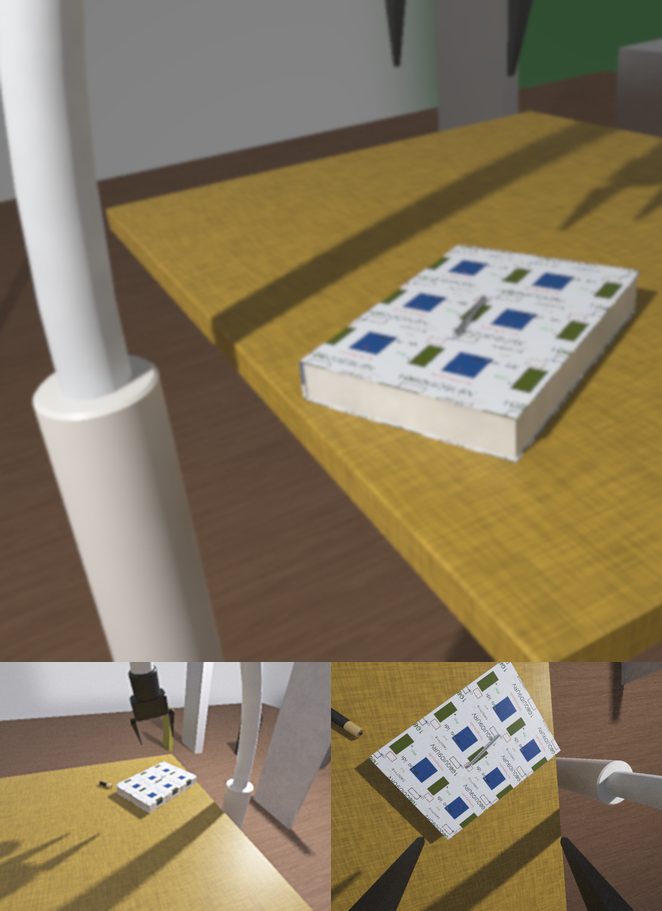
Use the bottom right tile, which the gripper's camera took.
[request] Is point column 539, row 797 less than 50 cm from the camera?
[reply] yes
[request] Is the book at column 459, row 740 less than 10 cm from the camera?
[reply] no
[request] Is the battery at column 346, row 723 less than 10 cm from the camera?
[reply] no
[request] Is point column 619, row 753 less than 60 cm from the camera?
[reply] no
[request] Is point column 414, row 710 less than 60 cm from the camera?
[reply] yes
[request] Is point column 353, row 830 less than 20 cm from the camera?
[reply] no
